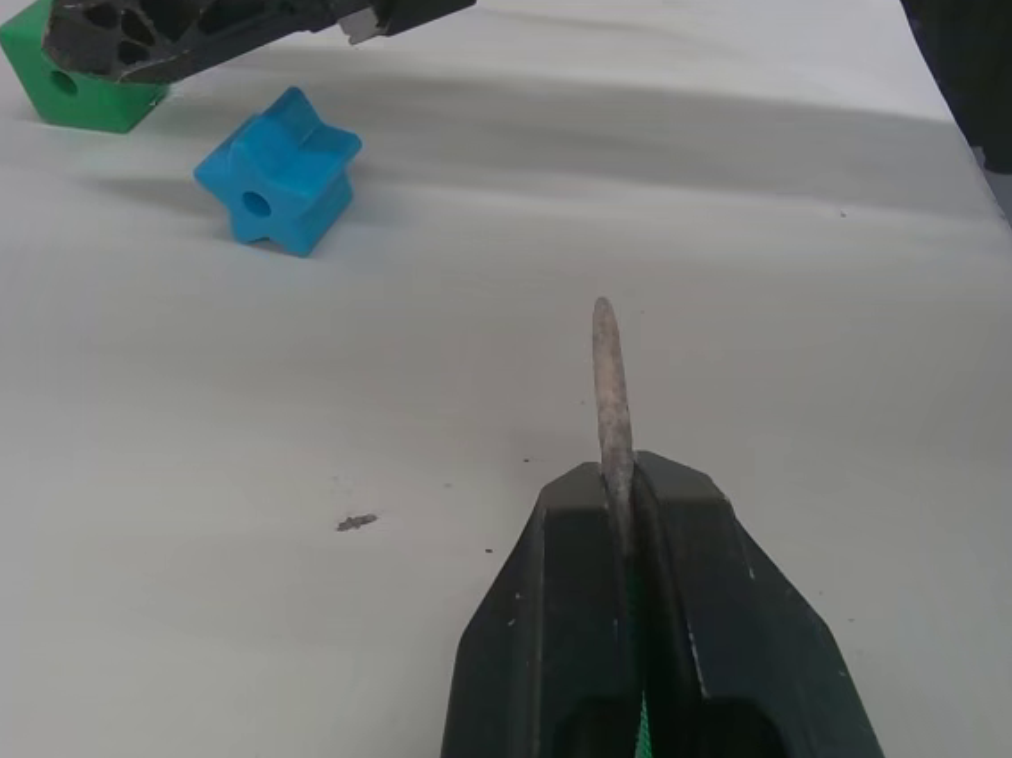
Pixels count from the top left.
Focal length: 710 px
If the green block at 68,98 were spun around to face directly toward the small bright-blue plastic block at 279,177, which side of the picture would it be facing, right or left?
=> right
If the green block at 68,98 were knocked directly away from the small bright-blue plastic block at 279,177, would it slide toward the left or right edge of the picture?
=> left
